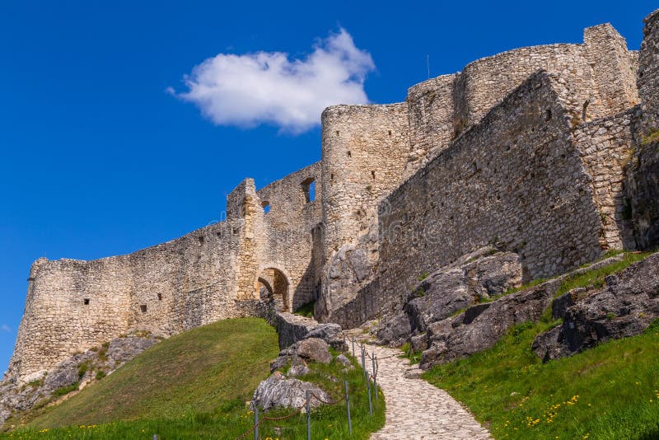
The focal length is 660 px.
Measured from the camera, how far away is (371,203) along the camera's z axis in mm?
35156

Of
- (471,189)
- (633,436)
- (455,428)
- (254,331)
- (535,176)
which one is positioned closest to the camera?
(633,436)

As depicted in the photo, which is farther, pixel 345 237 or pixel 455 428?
pixel 345 237

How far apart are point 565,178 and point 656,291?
658 centimetres

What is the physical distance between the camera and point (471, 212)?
22531 mm

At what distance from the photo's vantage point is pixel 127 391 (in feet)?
83.9

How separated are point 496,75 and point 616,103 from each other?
612cm

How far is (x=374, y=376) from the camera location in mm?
14852

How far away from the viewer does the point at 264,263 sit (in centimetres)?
3812

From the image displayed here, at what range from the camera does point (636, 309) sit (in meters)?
11.6

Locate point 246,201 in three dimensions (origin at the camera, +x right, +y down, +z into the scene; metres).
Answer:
(-4.99, -1.12, 39.53)

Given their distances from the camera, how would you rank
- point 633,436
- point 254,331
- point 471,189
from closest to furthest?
point 633,436 → point 471,189 → point 254,331

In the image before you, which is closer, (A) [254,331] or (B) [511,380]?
(B) [511,380]

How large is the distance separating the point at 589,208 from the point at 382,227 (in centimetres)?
1420

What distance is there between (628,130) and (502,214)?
16.3 ft

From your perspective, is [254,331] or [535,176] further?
[254,331]

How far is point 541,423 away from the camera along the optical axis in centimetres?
1016

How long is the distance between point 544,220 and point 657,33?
553 cm

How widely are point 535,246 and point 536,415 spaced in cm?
860

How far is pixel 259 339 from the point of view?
28.4 meters

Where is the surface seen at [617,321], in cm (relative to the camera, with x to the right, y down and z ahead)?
(510, 180, 1162)

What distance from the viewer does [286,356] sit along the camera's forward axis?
680 inches

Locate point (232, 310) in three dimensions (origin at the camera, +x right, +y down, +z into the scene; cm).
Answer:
(-537, 501, 3641)
